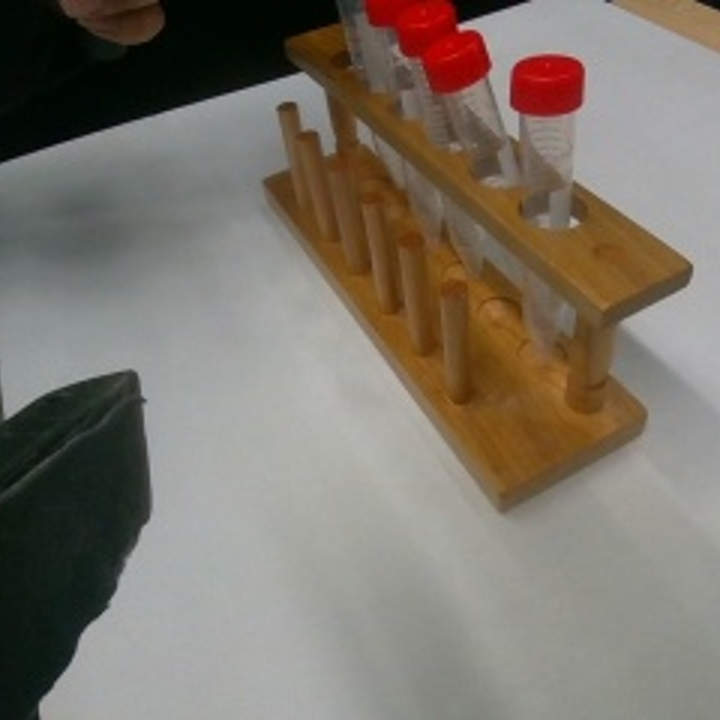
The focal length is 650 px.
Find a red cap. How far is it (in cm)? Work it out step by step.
Position in the image: (547, 82)
Opposite edges: (511, 85), (583, 85)
Span in pixels = 583 - 511 = 72 px
Real span ≈ 2.0 cm
Depth = focal length × real span / span in pixels = 650 × 2.0 / 72 = 18.1 cm
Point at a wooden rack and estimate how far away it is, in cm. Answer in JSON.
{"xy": [532, 412], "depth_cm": 24.8}
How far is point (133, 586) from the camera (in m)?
0.23
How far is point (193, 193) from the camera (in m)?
0.40
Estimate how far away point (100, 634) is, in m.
0.22
